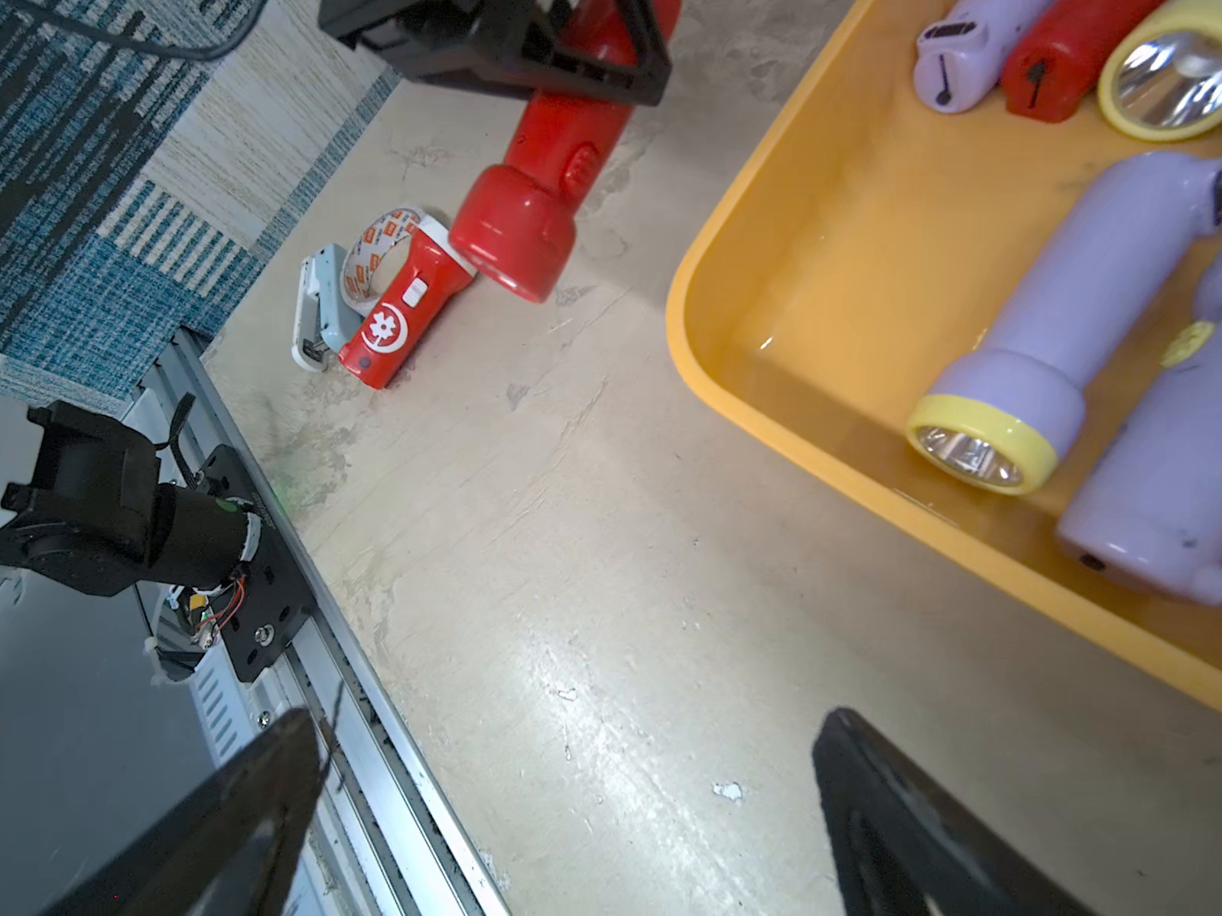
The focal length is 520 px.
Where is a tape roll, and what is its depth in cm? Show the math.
Pixel: (397, 222)
Endpoints: (347, 305), (401, 207)
Size in pixels = sqrt((401 - 347)^2 + (305 - 207)^2) = 112 px
Physical size: about 8.6 cm
Distance = focal length * physical size / size in pixels = 520 * 8.6 / 112 = 39.9 cm
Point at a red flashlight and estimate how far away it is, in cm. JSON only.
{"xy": [514, 232], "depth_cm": 19.0}
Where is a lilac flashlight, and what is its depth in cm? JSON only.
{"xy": [999, 417], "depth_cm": 18.1}
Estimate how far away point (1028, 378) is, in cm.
18.3
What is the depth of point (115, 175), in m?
0.496
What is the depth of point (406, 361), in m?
0.395
